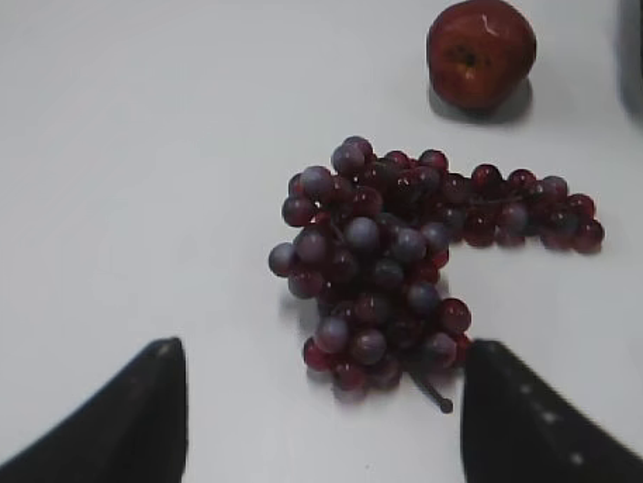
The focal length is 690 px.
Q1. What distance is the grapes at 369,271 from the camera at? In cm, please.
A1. 34.4 cm.

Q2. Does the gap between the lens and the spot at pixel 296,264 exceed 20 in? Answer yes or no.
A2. No.

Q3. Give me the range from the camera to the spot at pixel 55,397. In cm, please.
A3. 35.1 cm.

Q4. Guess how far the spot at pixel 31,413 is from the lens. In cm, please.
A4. 34.7 cm.

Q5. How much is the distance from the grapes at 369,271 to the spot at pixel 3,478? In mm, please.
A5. 274 mm.

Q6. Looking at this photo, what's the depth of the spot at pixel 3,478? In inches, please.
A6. 3.0 in.

